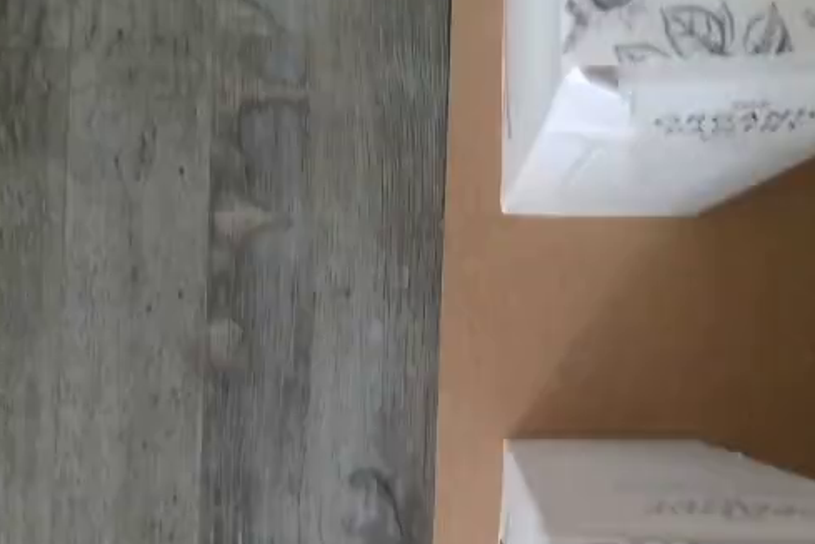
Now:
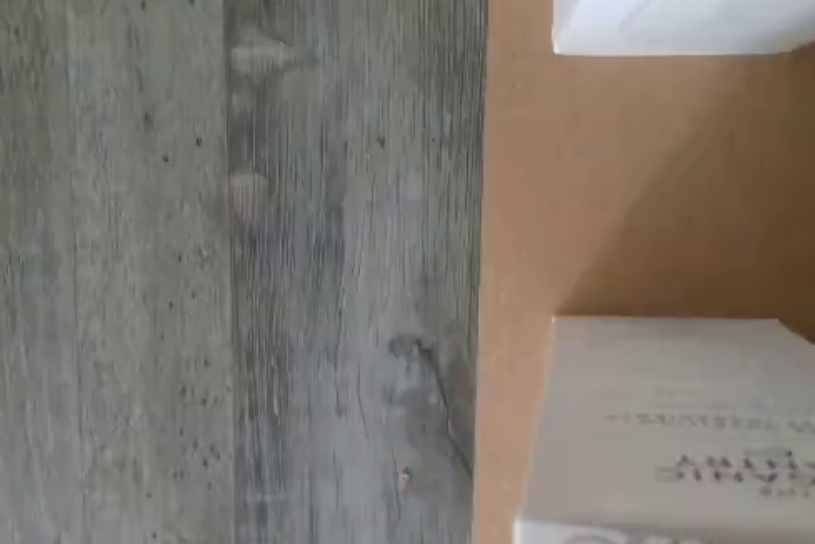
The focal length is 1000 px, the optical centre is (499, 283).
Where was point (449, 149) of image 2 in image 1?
[407, 299]
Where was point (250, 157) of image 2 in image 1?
[227, 307]
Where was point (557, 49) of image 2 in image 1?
[505, 209]
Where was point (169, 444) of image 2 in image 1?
out of view
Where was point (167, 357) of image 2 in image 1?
[139, 494]
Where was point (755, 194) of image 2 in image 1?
[674, 332]
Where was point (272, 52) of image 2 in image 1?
[251, 216]
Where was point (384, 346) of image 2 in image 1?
[345, 480]
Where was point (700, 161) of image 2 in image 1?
[627, 304]
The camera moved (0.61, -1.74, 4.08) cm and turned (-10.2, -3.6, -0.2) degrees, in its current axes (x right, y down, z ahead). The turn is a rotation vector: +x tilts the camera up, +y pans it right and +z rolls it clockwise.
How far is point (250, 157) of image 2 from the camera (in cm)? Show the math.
Match in image 1: (227, 307)
Lens distortion: small
Corrected for the turn = (227, 307) rotated by (10.2, 3.6, 0.2) degrees = (291, 128)
Disparity in x = 291 − 250 = 41 px
Pixels from centre = 291 − 499 = -208 px
Depth = (focal length × move right − pixels from centre × move ahead) / disparity = (1000 × 0.61 − (-208) × 4.08) / 41 = (610 − (-848.64)) / 41 = 1458.64 / 41 = 35.6 cm
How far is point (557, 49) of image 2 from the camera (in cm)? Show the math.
Match in image 1: (505, 209)
Lens distortion: small
Corrected for the turn = (505, 209) rotated by (10.2, 3.6, 0.2) degrees = (570, 25)
Disparity in y = 25 − 49 = -24 px
Pixels from centre = 25 − 283 = -258 px
Depth = (focal length × move down − pixels from centre × move ahead) / disparity = (1000 × (-1.74) − (-258) × 4.08) / (-24) = (-1740 − (-1052.64)) / (-24) = -687.36 / (-24) = 28.6 cm
